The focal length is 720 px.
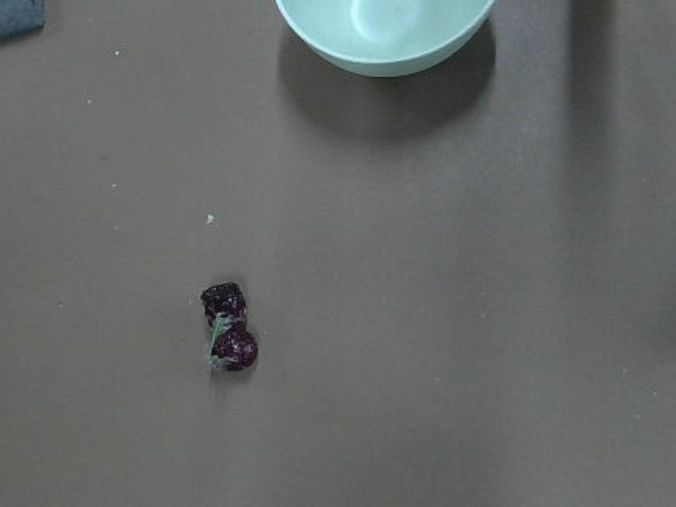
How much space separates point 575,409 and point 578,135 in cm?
15.4

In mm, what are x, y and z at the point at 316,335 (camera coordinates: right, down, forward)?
(-12, 47, 416)

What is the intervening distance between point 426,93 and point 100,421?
275mm

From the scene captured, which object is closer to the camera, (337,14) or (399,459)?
(399,459)

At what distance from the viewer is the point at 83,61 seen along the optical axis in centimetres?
48.5

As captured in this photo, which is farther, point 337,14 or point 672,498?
point 337,14

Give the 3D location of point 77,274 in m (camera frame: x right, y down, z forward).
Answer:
(-0.162, 0.013, 0.450)

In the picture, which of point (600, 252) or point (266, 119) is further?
point (266, 119)

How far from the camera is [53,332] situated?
0.444 meters

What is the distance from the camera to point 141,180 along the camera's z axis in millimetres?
457

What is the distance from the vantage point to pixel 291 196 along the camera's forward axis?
0.438 meters

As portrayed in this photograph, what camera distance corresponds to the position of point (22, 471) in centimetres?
42.7

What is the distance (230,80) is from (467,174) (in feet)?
0.537

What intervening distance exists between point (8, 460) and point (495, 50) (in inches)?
14.99

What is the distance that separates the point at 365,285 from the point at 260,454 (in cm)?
11.1

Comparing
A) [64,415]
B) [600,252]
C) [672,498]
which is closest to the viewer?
[672,498]

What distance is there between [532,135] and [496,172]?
0.031 m

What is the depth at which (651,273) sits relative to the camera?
39.4 cm

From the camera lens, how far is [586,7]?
0.434m

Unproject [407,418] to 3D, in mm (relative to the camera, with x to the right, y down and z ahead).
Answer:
(38, 90, 398)

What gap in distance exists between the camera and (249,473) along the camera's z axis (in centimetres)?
40.6

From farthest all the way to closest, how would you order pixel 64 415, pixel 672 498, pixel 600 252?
pixel 64 415 → pixel 600 252 → pixel 672 498

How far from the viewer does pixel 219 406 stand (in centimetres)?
41.7
